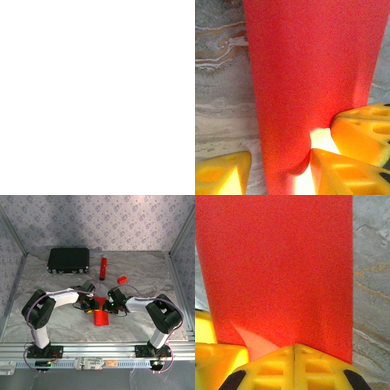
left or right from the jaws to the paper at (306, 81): right
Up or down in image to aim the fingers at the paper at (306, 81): up
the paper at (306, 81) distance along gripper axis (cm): 1
